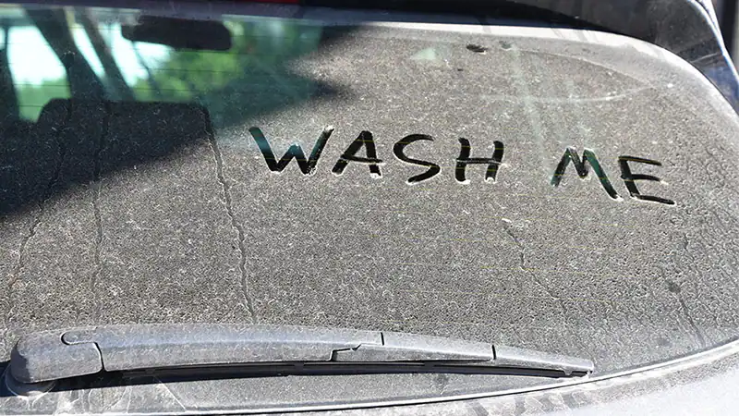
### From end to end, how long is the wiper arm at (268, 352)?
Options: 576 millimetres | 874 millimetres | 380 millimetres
380 millimetres

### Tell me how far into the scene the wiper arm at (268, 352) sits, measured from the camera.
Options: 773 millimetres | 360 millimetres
773 millimetres

